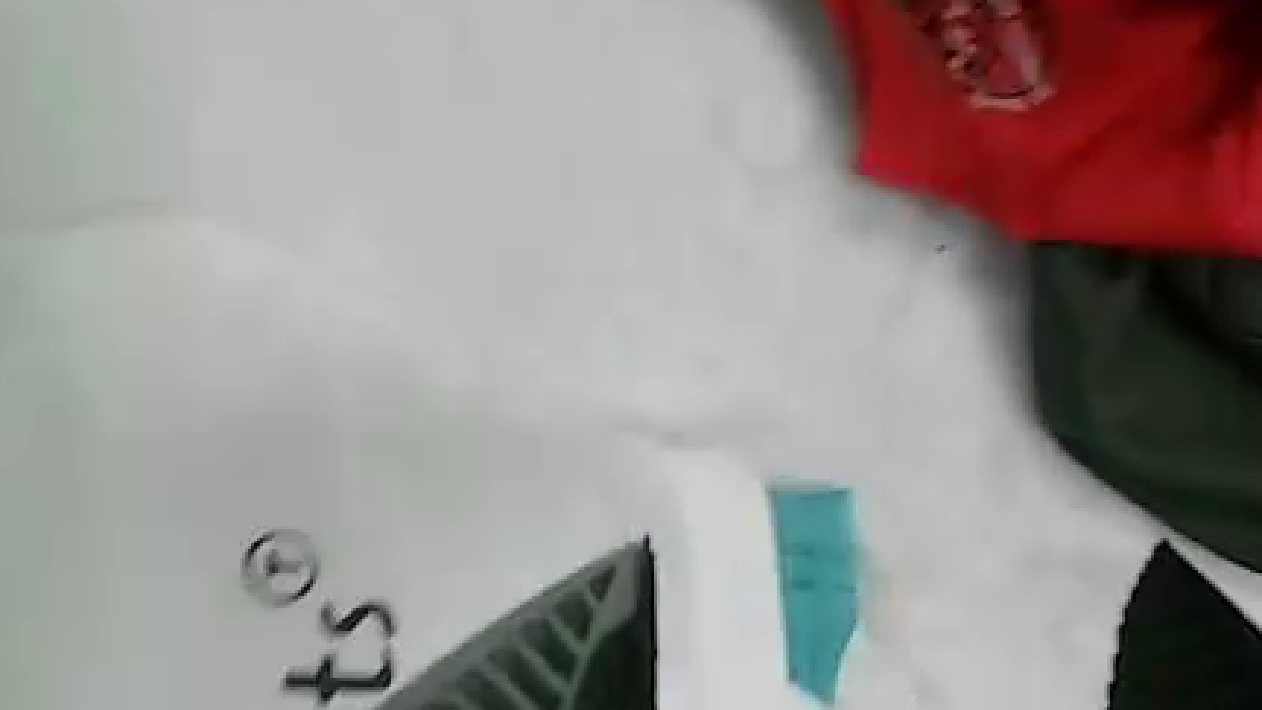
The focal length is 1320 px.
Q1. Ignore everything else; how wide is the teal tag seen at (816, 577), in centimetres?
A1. around 1.5 cm

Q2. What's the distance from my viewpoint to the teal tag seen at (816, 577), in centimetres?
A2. around 23.8 cm

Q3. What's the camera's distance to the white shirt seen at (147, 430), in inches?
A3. around 10.7 in

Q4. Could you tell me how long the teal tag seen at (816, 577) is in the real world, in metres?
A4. around 0.040 m

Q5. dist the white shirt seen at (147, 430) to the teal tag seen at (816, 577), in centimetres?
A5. around 14.2 cm

